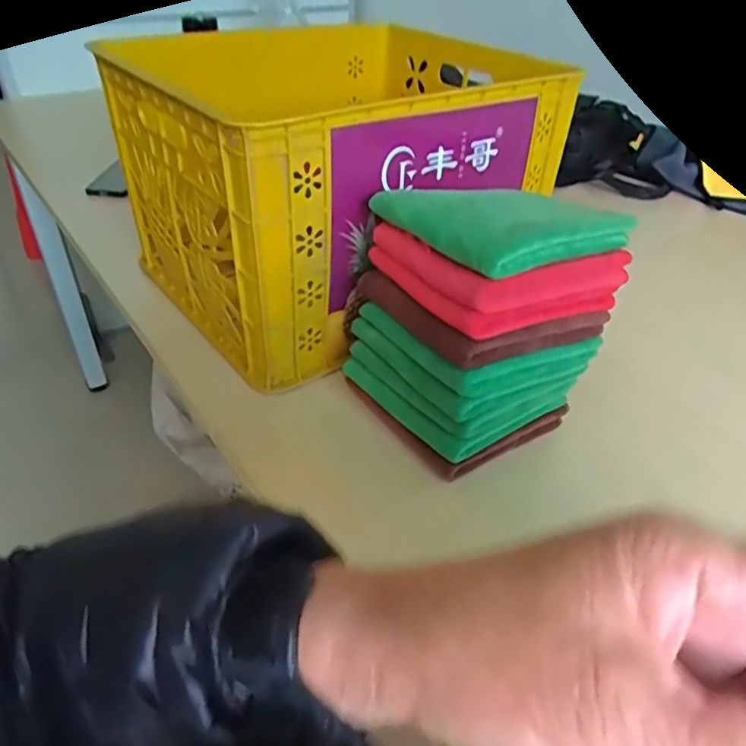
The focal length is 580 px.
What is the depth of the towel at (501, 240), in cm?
52.0
